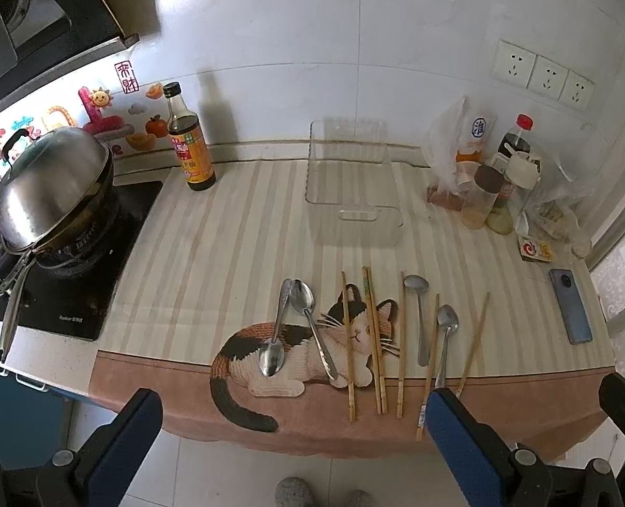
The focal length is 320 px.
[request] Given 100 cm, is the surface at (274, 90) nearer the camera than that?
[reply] yes
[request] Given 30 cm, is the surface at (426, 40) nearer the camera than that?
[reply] no
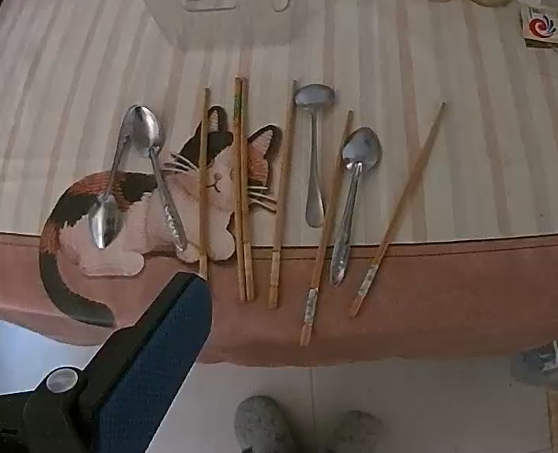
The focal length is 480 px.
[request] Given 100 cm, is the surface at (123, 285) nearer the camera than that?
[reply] yes
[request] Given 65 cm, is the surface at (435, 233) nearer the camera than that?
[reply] yes
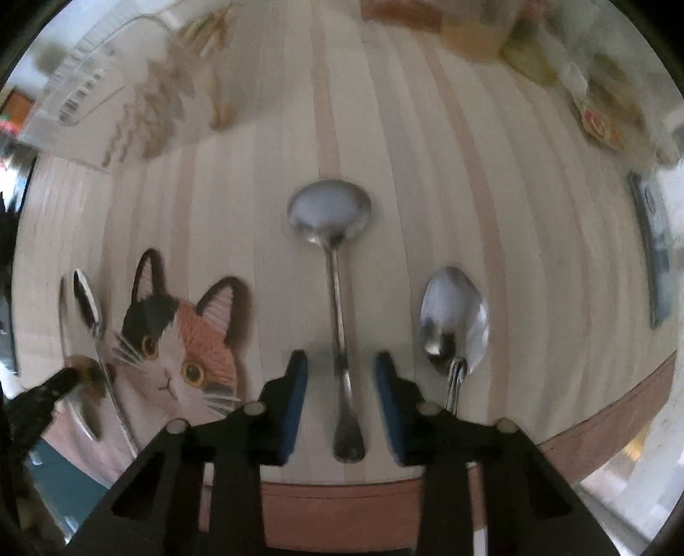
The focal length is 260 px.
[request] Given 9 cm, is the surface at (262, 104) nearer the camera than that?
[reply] no
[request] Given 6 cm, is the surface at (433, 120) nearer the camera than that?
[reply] no
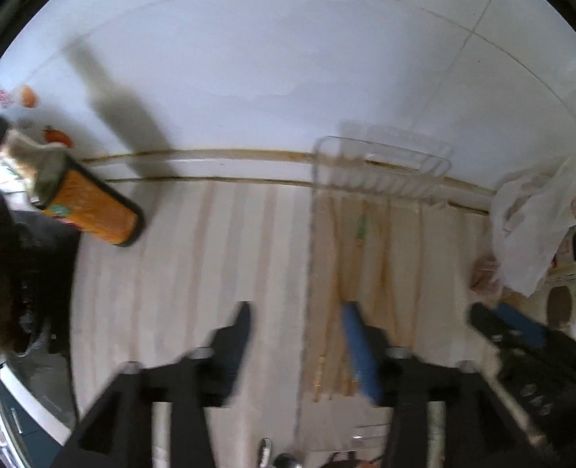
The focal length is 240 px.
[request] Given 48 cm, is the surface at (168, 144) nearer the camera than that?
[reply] yes
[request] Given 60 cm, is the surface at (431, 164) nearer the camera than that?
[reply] yes
